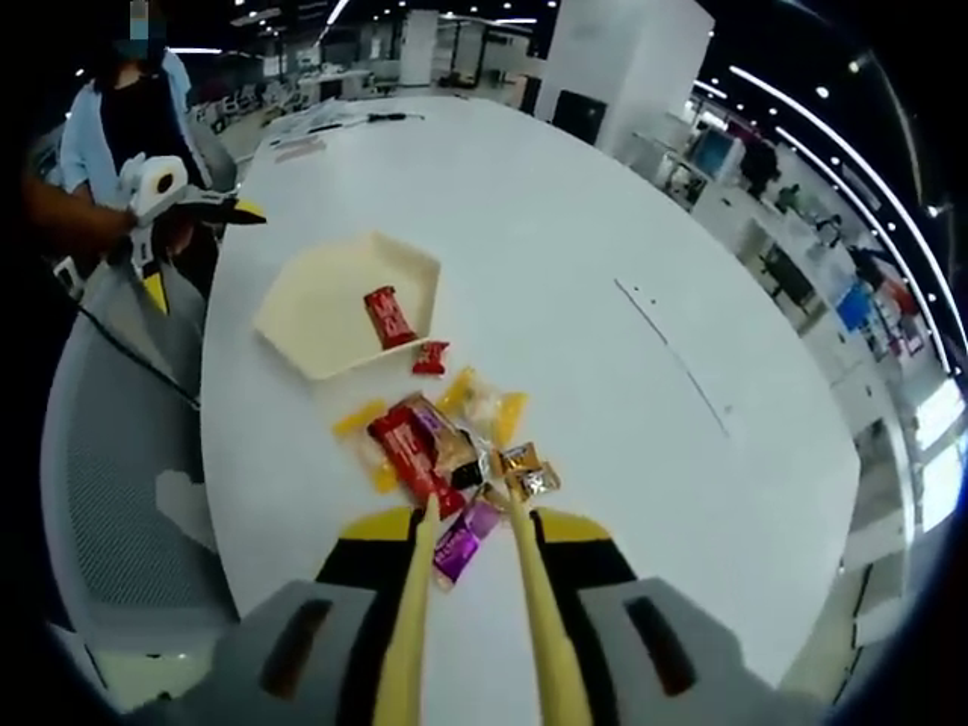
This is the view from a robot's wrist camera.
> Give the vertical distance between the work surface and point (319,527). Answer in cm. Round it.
0 cm
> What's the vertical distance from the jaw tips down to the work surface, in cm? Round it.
13 cm
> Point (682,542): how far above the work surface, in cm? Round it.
0 cm
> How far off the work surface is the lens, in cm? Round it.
27 cm
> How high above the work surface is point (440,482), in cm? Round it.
2 cm
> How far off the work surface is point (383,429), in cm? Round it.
3 cm
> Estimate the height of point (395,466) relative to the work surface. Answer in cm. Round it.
2 cm
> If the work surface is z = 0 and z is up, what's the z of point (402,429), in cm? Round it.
3 cm
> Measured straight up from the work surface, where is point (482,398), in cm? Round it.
2 cm
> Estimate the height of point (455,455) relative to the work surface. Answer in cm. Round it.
2 cm
